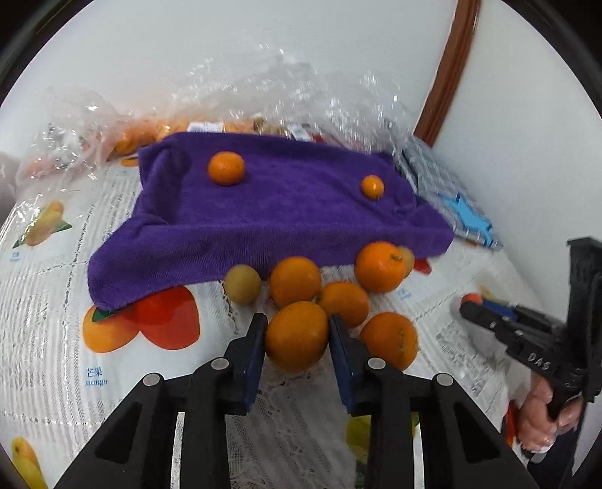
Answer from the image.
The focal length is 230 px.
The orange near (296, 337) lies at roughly 10.0 cm from the camera.
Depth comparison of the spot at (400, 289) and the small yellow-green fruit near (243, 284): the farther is the spot at (400, 289).
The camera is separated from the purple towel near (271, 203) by 22.8 cm.
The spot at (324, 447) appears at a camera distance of 9.4 cm.
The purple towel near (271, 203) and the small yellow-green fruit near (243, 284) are 11.6 cm apart.
